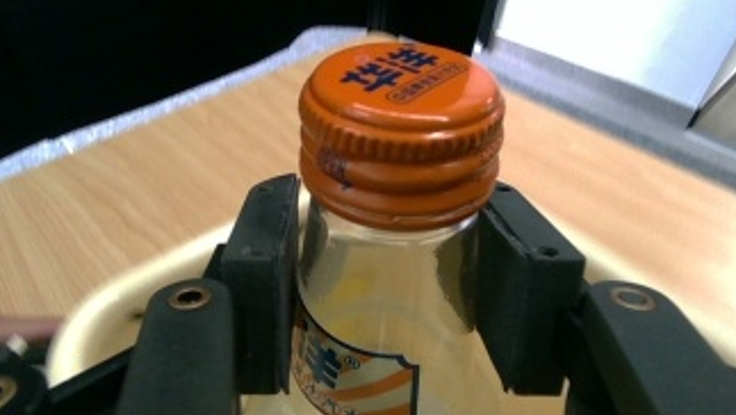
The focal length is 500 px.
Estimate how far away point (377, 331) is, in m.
0.079
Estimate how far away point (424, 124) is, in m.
0.066
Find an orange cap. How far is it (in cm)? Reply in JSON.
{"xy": [402, 131], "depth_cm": 6.6}
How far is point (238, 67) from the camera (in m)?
1.400
